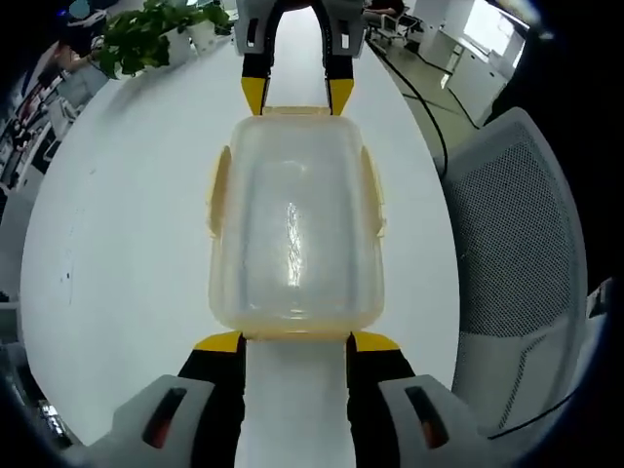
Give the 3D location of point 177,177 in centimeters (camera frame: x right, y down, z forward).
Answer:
(-16.3, -7.4, 21.9)

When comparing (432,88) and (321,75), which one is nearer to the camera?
(321,75)

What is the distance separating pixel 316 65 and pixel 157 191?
372mm

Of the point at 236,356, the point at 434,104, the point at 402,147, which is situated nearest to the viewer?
the point at 236,356

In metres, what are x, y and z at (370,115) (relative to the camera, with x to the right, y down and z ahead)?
(0.098, -0.184, 0.265)

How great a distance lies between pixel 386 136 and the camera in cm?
25.1

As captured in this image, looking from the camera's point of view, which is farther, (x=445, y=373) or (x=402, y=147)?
(x=402, y=147)

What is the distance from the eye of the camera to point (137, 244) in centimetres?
19.1

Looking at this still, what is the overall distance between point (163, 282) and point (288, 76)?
379mm

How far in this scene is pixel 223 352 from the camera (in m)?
0.079

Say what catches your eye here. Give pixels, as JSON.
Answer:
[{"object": "clear plastic container", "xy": [292, 229]}, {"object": "white table", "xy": [117, 224]}, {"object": "grey mesh office chair", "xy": [523, 244]}, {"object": "potted plant", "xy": [146, 35]}]

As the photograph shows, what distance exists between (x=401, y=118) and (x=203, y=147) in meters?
0.302

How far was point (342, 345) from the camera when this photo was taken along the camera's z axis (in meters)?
0.168

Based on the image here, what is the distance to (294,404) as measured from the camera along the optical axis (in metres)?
0.148

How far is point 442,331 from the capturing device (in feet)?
0.560

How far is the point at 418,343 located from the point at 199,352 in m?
0.197

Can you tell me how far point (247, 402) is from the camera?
0.146 metres

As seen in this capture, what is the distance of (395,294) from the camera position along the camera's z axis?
184 millimetres
